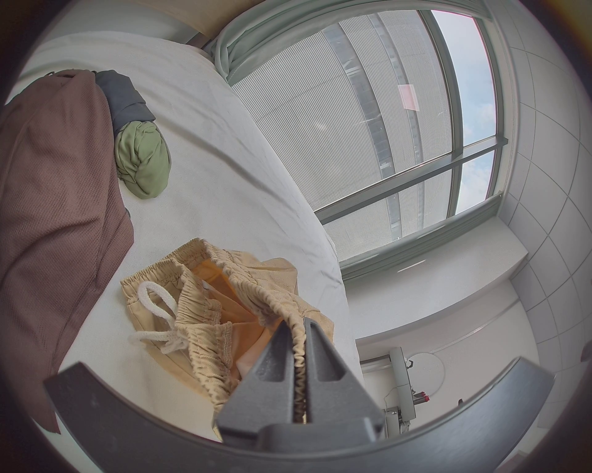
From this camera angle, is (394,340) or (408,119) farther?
(394,340)

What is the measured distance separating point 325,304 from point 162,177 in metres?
0.72

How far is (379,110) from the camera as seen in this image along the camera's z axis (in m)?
0.93

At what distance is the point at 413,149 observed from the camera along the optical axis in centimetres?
112.9

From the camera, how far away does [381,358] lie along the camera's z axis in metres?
1.75

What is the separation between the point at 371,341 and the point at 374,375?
26.32 inches

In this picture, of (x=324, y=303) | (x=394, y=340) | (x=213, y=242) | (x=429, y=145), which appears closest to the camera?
(x=213, y=242)

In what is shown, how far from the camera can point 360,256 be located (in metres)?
1.86

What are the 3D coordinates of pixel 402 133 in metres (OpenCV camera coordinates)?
(0.897, -0.865, 1.042)

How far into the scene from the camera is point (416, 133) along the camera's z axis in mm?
1020

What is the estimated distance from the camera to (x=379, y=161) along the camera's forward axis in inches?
48.46

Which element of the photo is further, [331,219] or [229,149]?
[331,219]

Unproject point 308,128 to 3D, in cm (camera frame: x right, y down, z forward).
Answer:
(9.4, -79.5, 103.6)

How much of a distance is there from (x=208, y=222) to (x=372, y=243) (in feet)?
6.03

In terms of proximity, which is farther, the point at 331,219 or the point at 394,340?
the point at 394,340

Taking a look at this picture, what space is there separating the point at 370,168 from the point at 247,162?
3.830ft

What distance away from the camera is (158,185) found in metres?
0.19

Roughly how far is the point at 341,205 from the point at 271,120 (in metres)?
0.94

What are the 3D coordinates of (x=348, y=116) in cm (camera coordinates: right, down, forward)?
(39.0, -88.8, 97.4)

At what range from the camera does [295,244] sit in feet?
2.17

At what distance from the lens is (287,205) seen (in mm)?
767

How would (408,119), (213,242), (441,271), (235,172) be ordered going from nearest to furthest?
(213,242)
(235,172)
(408,119)
(441,271)

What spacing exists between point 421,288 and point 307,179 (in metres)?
1.87
